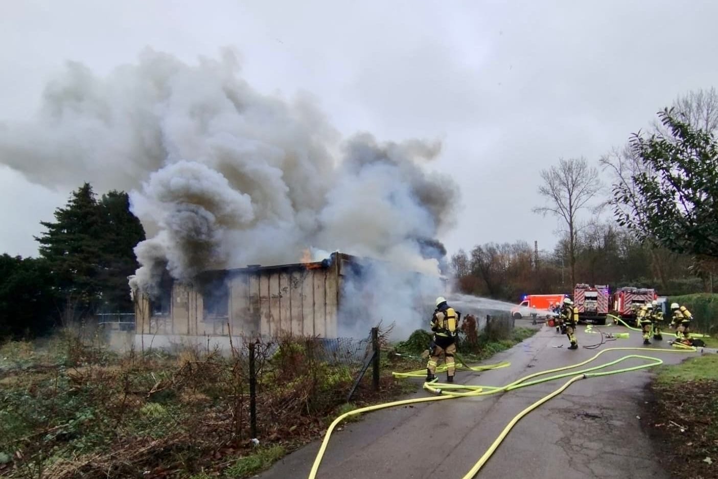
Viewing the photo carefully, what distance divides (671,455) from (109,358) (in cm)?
1139

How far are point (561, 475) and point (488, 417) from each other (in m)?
1.97

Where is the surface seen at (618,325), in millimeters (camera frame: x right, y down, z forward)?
(14147, 4688, 26297)

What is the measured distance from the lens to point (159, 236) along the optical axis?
18266mm

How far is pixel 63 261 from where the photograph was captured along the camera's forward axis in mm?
27406

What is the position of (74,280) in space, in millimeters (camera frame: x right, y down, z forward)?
(-15874, 2313, 26906)

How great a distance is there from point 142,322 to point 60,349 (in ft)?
16.2

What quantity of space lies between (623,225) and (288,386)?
550 cm

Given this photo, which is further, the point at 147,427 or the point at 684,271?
the point at 684,271

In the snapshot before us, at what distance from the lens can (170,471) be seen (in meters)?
4.59

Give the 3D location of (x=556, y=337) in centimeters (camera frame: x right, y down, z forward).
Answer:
(794, 393, 1939)

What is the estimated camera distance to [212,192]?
58.3 feet

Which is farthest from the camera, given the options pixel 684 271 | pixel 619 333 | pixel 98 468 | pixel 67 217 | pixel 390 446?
pixel 684 271

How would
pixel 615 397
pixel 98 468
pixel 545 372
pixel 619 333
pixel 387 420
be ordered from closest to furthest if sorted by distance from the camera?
pixel 98 468, pixel 387 420, pixel 615 397, pixel 545 372, pixel 619 333

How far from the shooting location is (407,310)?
17.3 m

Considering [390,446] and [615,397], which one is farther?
[615,397]

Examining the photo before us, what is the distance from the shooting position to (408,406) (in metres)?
7.05

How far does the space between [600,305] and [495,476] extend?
84.7ft

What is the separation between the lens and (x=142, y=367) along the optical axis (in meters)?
8.88

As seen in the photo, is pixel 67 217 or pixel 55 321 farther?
pixel 67 217

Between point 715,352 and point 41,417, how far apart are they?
15737 mm

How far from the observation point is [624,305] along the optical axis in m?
26.7

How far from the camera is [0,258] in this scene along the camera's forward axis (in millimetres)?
23703
